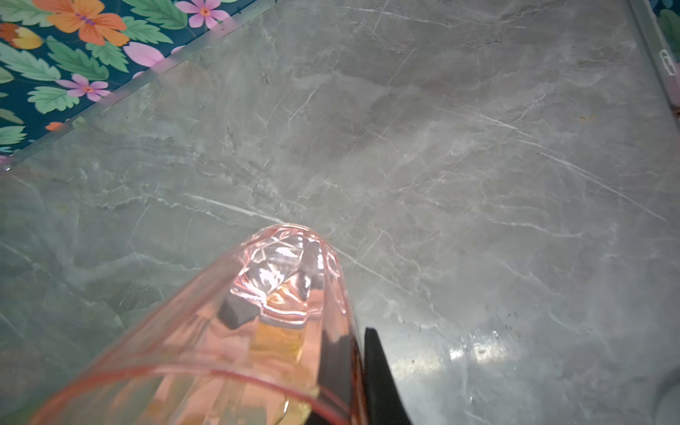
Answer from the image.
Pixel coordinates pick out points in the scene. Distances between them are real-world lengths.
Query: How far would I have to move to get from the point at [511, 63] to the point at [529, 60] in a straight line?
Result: Around 0.7 inches, point to point.
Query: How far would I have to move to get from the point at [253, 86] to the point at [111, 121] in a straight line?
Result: Around 10.5 inches, point to point.
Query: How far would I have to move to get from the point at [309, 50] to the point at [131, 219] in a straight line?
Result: Around 14.4 inches, point to point.
